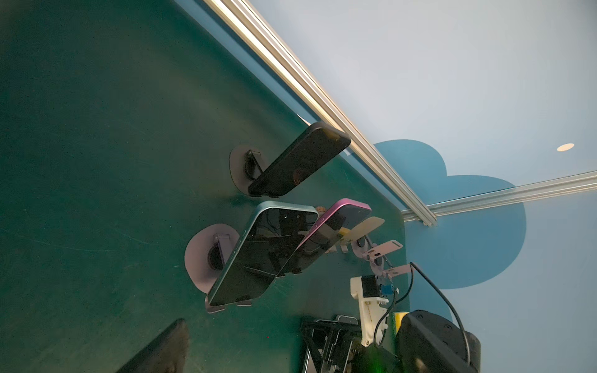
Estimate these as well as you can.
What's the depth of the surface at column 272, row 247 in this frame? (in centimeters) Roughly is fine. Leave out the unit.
20
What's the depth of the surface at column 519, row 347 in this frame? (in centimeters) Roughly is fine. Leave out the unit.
52
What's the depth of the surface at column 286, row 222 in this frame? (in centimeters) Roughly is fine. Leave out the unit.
19
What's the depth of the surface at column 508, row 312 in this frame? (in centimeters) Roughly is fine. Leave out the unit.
55
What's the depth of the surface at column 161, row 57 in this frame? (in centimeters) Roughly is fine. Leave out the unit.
28
